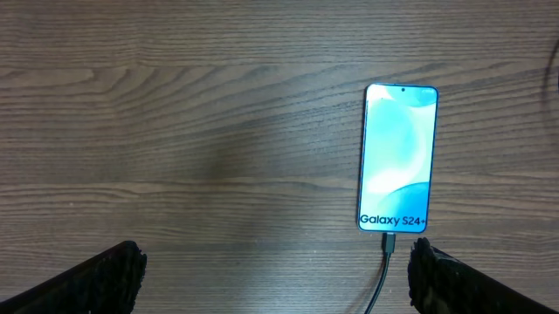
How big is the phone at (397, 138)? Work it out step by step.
Physical span ≈ 15.6 cm
Edge pixels: (391, 231), (402, 85)
Span in pixels = √((402 − 391)² + (231 − 85)²) = 146 px
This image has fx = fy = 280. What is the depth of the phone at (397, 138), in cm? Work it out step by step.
Depth = focal length × physical span / span in pixels = 280 × 15.6 / 146 = 29.9 cm
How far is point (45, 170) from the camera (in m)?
0.307
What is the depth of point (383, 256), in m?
0.317
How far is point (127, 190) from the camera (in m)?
0.309
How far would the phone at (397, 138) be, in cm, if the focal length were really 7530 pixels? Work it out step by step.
Depth = focal length × physical span / span in pixels = 7530 × 15.6 / 146 = 804.6 cm
